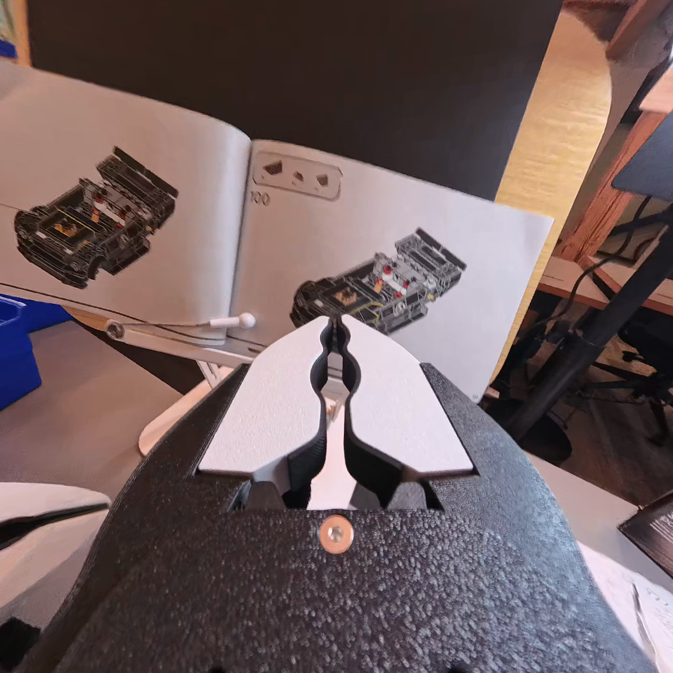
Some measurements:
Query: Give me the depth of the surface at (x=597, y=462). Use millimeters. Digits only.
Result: 1352
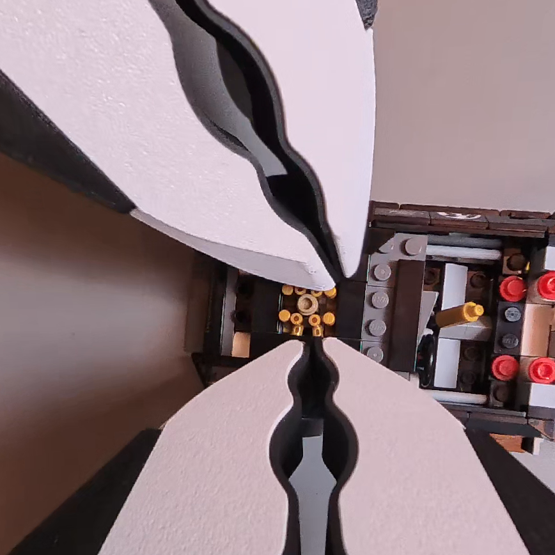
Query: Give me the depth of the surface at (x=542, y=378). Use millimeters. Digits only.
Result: 137
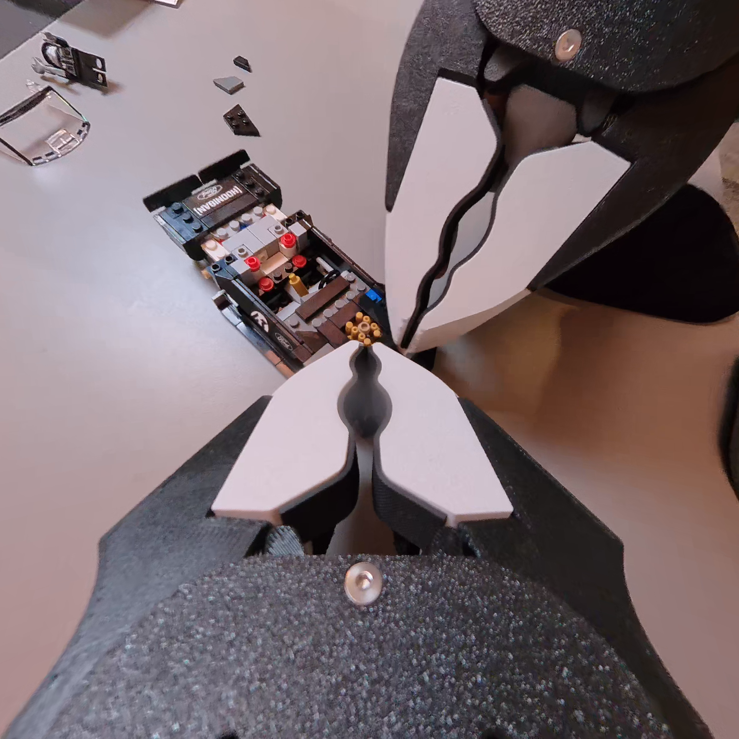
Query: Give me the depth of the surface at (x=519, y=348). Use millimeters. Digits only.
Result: 198
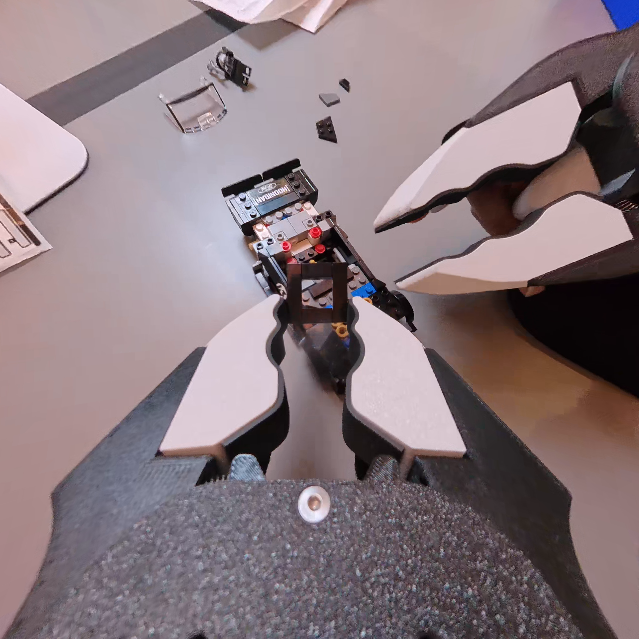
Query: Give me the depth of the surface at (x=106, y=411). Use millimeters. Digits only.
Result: 168
